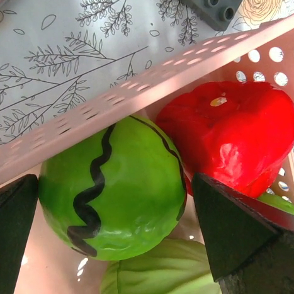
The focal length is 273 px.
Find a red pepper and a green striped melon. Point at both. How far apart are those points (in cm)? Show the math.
Red pepper: at (230, 133), depth ~ 13.9 cm
Green striped melon: at (123, 187), depth ~ 12.1 cm
Difference across the image ~ 6.1 cm
Depth difference = 13.9 - 12.1 = 1.8 cm
Total distance = sqrt(difference across the image**2 + depth difference**2) = sqrt(6.1**2 + 1.8**2) = 6.4 cm
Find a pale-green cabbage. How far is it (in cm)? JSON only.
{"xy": [161, 272], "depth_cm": 16.2}
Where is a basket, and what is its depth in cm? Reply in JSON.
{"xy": [130, 99], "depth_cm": 10.1}
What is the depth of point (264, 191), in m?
0.202
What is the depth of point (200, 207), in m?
0.135
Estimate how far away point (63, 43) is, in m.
0.169
